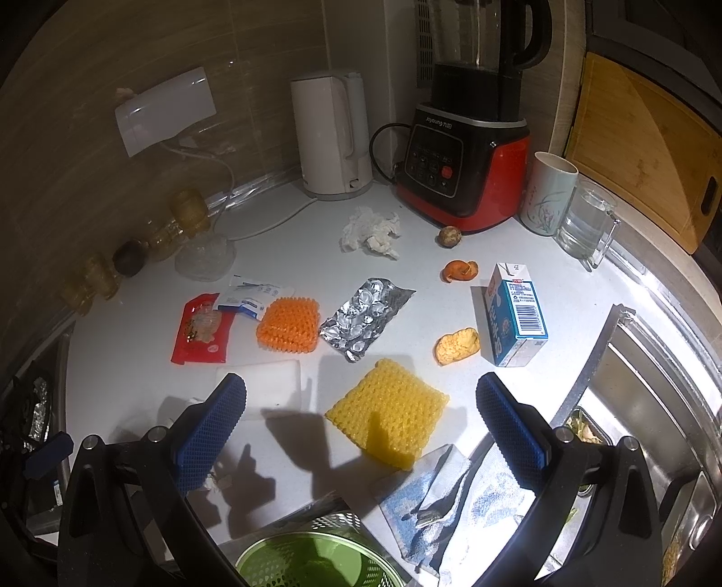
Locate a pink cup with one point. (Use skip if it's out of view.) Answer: skip
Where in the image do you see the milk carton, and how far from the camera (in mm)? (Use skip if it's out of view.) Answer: column 515, row 316, 251 mm
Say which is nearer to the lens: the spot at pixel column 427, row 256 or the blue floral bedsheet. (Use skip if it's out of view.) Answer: skip
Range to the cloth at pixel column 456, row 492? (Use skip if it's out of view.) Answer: 190 mm
